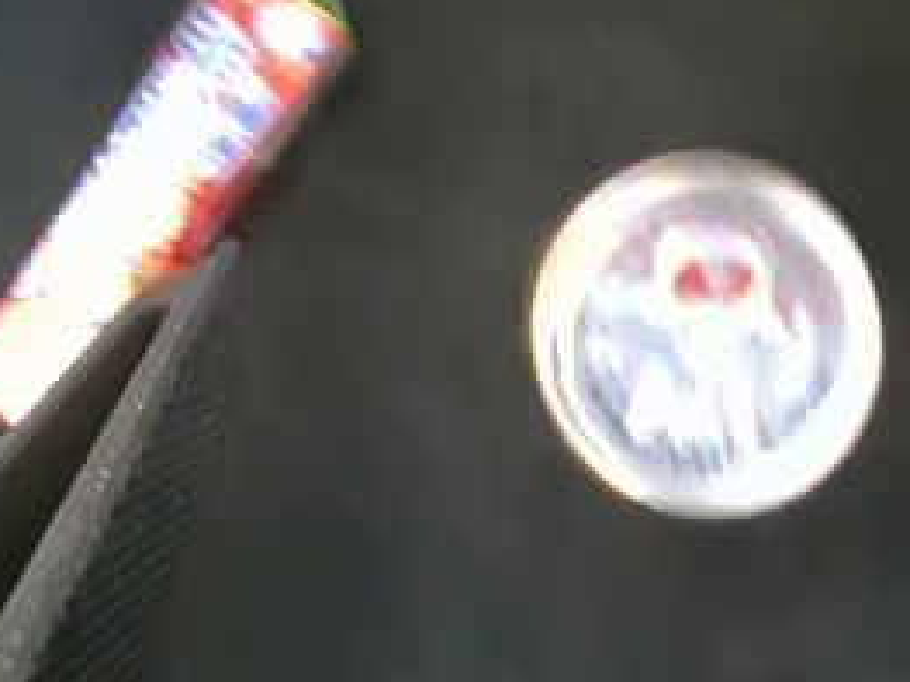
Side to side, the width of the can located at (704, 299) is about 0.06 metres.
The picture puts the can located at (704, 299) at a depth of 0.20 metres.
